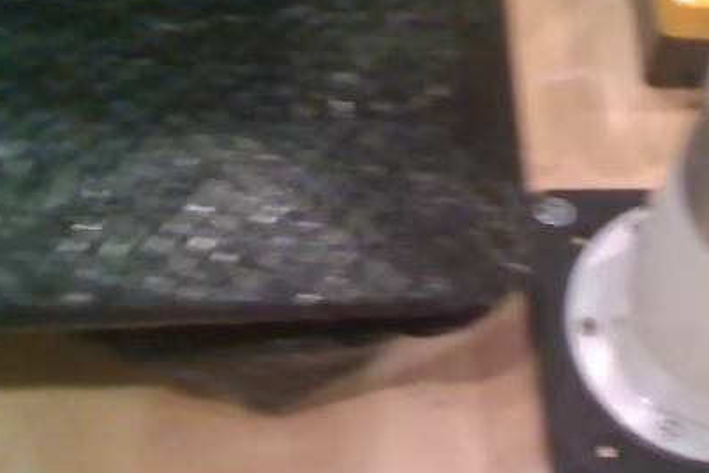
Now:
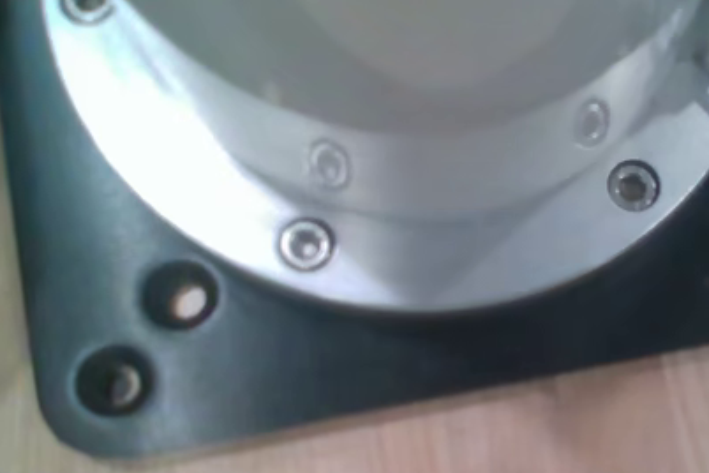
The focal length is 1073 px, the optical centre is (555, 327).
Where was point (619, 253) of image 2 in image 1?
out of view
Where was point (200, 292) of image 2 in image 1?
[612, 448]
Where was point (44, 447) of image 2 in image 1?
out of view
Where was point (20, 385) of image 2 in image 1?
out of view
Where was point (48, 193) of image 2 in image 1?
[558, 400]
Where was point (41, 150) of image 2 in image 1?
[556, 383]
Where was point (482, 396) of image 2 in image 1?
out of view
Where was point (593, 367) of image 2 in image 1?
out of view
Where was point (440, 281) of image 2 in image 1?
out of view
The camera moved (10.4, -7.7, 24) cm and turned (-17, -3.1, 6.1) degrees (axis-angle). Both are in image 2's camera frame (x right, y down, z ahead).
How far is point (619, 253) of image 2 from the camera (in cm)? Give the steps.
Same point in image 1: out of view, so can't triangulate
Depth ~ 17.6 cm
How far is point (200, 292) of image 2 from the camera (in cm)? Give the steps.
Same point in image 1: (612, 448)
Lens distortion: small
With the camera's turn undone = (612, 448) rotated by (17, 3.1, -6.1) degrees = (667, 117)
Shift in x = 667 - 200 = 467 px
Pixels from centre = 667 - 555 = 112 px
Depth = (focal length * move right - pixels from centre * move ahead) / shift = (1073 * 10.4 - 112 * 24) / 467 = (11159.2 - 2688) / 467 = 8471.2 / 467 = 18.1 cm
